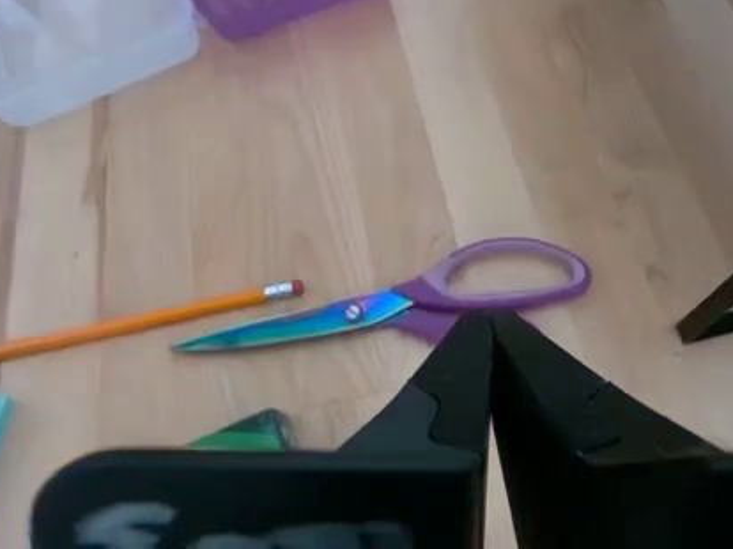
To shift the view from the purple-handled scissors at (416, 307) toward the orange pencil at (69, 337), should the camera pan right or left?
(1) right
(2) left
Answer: (2) left
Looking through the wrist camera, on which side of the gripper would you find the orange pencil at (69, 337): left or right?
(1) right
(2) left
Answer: (2) left
